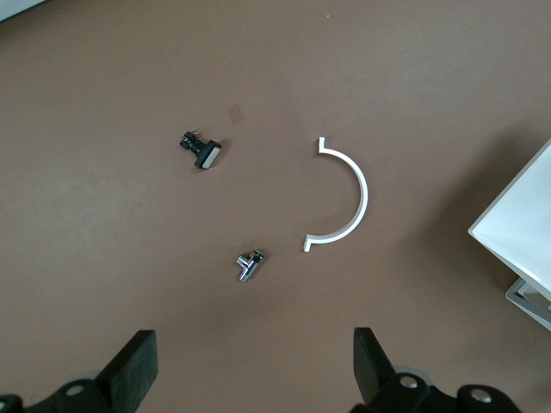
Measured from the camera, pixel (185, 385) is 25 inches away.
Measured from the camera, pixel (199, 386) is 25 inches away.
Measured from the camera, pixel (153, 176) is 23 inches away.
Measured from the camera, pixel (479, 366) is 24 inches away.
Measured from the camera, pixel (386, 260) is 23 inches away.
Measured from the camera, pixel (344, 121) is 22 inches away.
